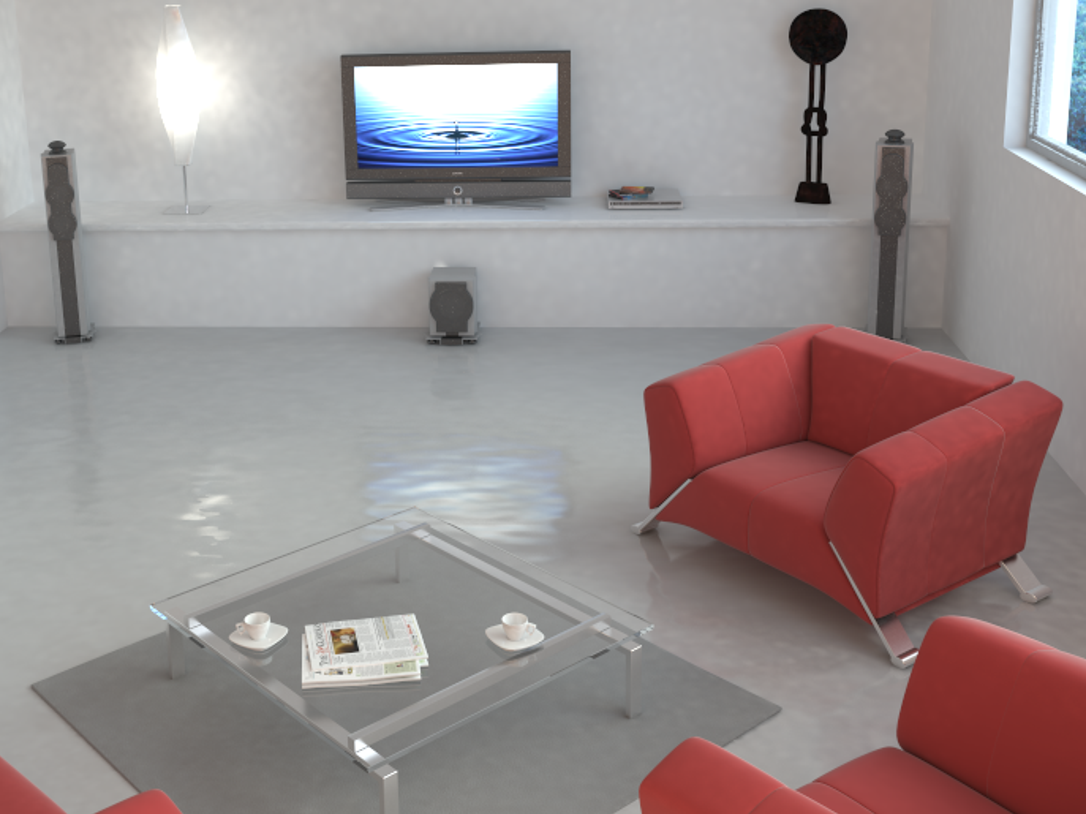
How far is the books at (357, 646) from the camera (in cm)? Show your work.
Edges: (301, 657), (425, 645)
Physical span ≈ 36.9 cm
Span in pixels = sqrt((425 - 301)^2 + (657 - 645)^2) = 125 px
Focal length ≈ 1400 px
Distance from the camera = focal length * physical span / span in pixels = 1400 * 36.9 / 125 = 413.3 cm
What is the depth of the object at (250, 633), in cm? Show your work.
Edges: (239, 623), (274, 646)
Physical span ≈ 12.6 cm
Span in pixels = sqrt((274 - 239)^2 + (646 - 623)^2) = 42 px
Distance from the camera = focal length * physical span / span in pixels = 1400 * 12.6 / 42 = 420.0 cm
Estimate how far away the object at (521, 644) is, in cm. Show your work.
Edges: (486, 637), (544, 636)
Physical span ≈ 17.4 cm
Span in pixels = sqrt((544 - 486)^2 + (637 - 636)^2) = 58 px
Distance from the camera = focal length * physical span / span in pixels = 1400 * 17.4 / 58 = 420.0 cm
